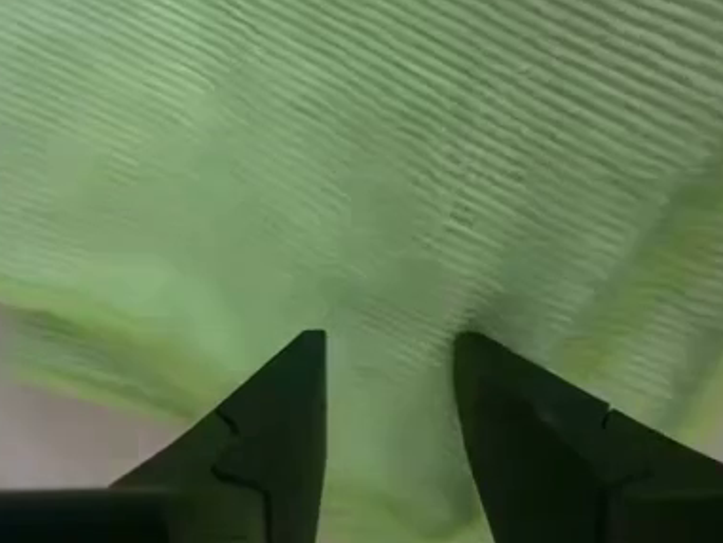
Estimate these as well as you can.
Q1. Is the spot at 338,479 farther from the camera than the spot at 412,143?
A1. yes

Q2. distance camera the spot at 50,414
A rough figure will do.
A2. approx. 16cm

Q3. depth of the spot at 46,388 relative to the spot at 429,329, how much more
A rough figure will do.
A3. approx. 4cm

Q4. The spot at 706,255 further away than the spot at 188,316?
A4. no

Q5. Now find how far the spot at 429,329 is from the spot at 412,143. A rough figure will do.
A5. approx. 4cm

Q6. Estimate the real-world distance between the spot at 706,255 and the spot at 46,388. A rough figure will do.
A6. approx. 15cm

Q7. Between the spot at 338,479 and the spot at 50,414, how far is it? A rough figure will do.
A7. approx. 8cm

